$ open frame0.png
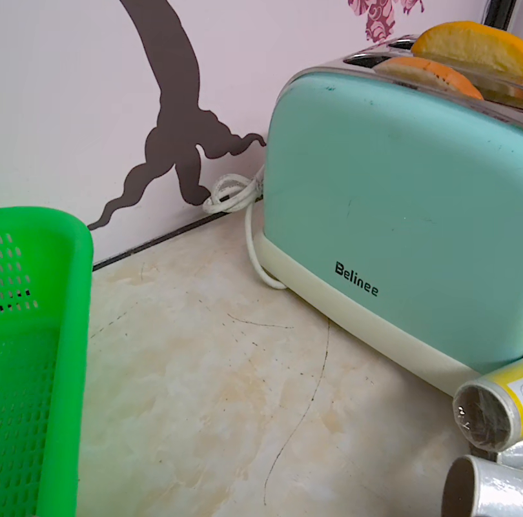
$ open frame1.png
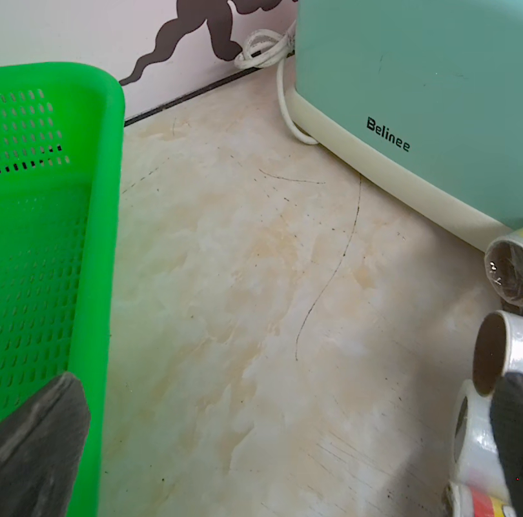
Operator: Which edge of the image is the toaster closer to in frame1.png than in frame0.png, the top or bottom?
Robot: top
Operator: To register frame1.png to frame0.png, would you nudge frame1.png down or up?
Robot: down
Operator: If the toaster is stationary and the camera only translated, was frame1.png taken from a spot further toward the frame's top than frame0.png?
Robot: no
